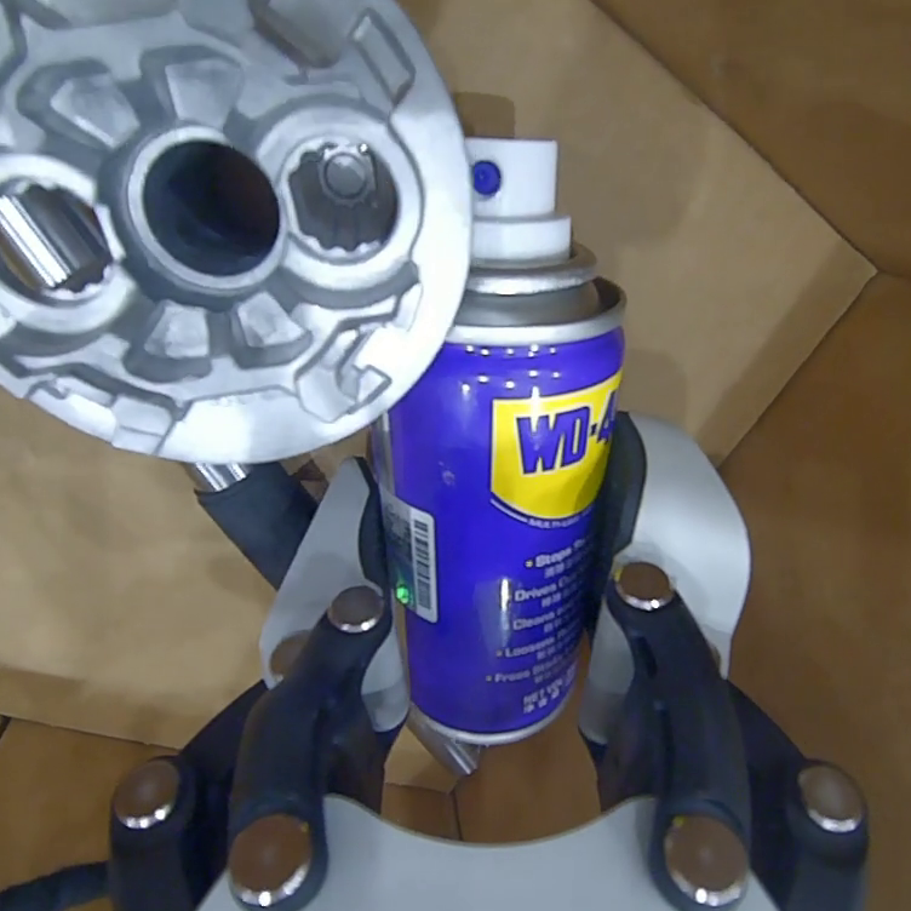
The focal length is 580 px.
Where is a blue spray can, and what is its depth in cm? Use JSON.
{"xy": [485, 424], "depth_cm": 9.2}
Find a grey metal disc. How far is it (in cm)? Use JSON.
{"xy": [171, 206], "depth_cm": 6.5}
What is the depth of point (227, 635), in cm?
15.9
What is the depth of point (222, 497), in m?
0.123
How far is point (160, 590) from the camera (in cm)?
14.7
